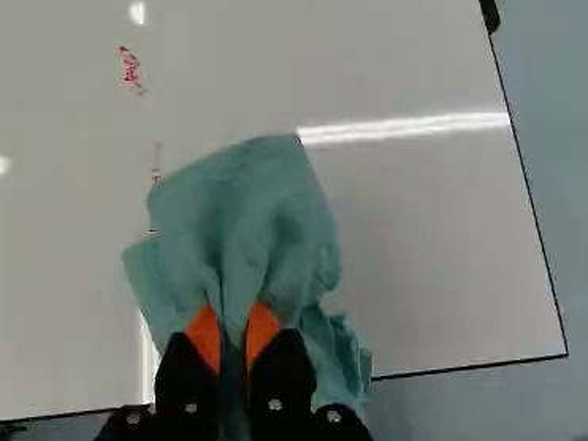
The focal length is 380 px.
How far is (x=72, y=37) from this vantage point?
0.28 meters

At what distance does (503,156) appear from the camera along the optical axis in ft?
1.03

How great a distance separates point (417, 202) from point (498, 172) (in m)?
0.07

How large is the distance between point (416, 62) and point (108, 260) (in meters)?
0.28

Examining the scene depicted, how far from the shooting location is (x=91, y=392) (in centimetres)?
22.4

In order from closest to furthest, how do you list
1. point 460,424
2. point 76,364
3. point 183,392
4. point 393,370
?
1. point 183,392
2. point 76,364
3. point 393,370
4. point 460,424

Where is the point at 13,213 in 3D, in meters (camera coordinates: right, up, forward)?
(-0.200, 0.006, 0.242)

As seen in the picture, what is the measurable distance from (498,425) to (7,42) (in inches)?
49.92

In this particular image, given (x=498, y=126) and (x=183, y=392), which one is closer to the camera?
(x=183, y=392)

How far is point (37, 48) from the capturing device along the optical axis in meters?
0.28

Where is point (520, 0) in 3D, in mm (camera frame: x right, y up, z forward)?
(688, 674, 1349)

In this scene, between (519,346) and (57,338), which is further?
(519,346)

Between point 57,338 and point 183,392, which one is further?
point 57,338

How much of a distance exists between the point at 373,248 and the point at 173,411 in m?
0.19

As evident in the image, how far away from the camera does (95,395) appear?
22.4 centimetres

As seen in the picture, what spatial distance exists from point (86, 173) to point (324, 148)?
176mm

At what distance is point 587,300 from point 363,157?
1.17 m

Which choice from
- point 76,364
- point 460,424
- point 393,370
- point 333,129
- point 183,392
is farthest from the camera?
point 460,424

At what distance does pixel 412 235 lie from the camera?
286 mm

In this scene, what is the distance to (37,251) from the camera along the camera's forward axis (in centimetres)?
23.9

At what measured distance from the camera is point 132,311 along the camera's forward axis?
0.24m

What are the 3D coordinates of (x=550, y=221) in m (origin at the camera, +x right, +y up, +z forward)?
(0.710, -0.009, 1.193)

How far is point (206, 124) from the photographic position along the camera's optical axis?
28.4 cm
